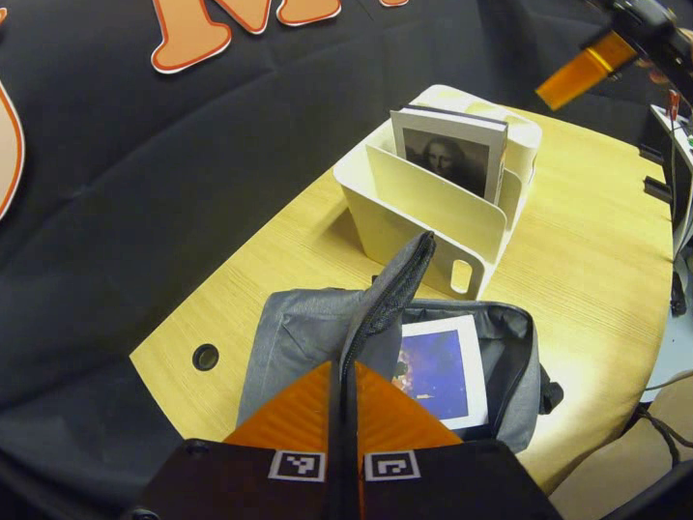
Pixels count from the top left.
I wonder if the cream bookshelf at 428,213 is further away from the camera than the blue cover at 441,367.
Yes
Which sits in front relative to the camera, the portrait-cover book at 447,155 or the spot at 131,334? Use a full sentence.
Checking the portrait-cover book at 447,155 against the spot at 131,334, the one with less depth is the portrait-cover book at 447,155.
Of the spot at 158,32 and the spot at 322,329, which one is farther from the camera? Use a full sentence.
Measured from the camera, the farther of the spot at 322,329 and the spot at 158,32 is the spot at 322,329.
